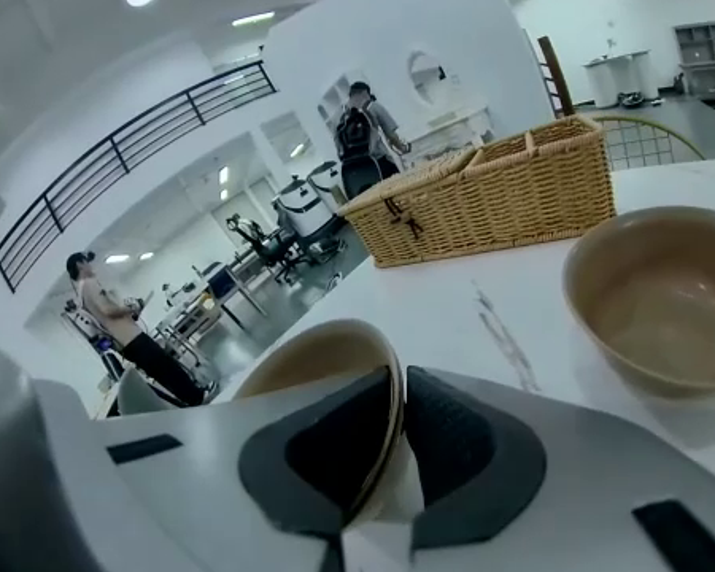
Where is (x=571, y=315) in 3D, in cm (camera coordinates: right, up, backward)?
(14.0, -2.5, -12.3)

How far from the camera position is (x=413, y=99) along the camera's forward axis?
215.5 centimetres

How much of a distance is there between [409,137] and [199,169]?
394.8 centimetres

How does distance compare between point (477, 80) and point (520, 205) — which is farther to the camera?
point (477, 80)

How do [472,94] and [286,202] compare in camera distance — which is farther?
[286,202]

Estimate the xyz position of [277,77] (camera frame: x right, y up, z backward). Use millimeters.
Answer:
(-1636, 3688, -3380)

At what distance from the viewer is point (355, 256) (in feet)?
8.750

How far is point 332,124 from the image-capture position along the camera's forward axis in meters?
3.147

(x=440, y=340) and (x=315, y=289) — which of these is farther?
(x=315, y=289)

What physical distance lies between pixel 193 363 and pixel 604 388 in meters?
3.834

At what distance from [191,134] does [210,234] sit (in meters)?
3.801

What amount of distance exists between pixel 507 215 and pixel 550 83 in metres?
3.939

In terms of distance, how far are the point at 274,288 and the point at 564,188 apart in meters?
3.739

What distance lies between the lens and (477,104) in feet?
5.662

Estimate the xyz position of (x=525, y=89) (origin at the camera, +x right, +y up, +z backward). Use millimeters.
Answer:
(1409, 1698, -1332)

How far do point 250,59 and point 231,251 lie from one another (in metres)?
5.485

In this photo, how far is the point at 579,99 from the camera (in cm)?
216.1

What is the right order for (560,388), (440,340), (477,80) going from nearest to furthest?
(560,388), (440,340), (477,80)

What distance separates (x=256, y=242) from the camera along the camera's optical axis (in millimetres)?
3247

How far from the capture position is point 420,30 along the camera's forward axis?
1520 mm

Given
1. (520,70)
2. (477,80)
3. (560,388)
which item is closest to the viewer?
(560,388)

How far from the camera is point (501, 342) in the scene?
0.481 feet

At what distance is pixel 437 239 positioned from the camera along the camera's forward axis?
0.859 ft
